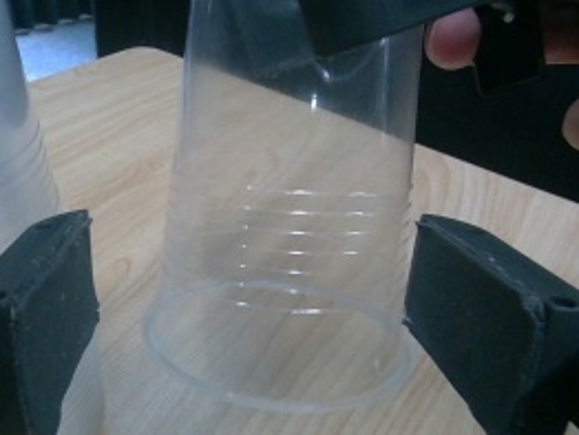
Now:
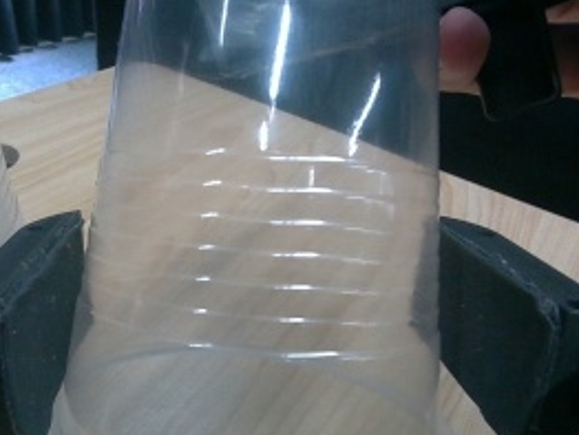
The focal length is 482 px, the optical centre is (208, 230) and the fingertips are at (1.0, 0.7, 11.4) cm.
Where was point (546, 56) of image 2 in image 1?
[535, 41]
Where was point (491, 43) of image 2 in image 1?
[482, 37]
